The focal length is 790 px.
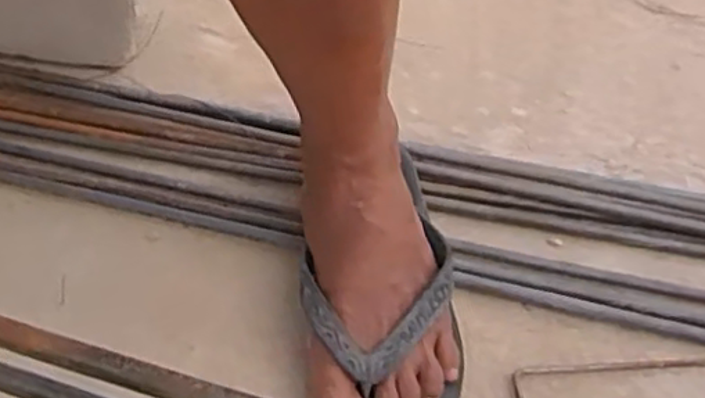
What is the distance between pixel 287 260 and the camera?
23.85 inches

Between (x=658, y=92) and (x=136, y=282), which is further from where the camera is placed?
(x=658, y=92)

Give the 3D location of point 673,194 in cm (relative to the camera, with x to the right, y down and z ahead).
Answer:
(24.8, -0.4, 71.6)

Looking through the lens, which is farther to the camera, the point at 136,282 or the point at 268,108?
the point at 268,108

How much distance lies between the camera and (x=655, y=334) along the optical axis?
0.633m

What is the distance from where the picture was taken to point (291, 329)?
582mm

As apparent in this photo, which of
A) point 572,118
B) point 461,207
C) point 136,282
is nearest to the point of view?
point 136,282

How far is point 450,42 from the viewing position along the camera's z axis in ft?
2.701

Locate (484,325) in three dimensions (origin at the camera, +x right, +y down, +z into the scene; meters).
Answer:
(0.088, 0.090, 0.607)

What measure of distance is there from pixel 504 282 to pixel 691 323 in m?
0.130

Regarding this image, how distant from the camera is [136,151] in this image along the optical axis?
0.658m

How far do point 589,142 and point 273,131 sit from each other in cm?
27.8

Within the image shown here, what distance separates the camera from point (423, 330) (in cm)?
53.9

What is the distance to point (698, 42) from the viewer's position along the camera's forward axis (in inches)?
33.80

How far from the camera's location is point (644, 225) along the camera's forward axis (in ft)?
2.261

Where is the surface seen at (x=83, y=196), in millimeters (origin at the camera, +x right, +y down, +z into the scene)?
(-220, -2, 621)

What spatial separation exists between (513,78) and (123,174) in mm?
378

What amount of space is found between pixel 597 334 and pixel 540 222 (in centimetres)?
9.7

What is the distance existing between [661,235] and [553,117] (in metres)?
0.146

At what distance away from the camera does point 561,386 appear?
23.39 inches

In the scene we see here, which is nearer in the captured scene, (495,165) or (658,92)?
(495,165)

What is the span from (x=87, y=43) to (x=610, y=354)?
0.491 metres

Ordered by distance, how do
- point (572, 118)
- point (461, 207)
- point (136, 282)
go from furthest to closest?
point (572, 118), point (461, 207), point (136, 282)
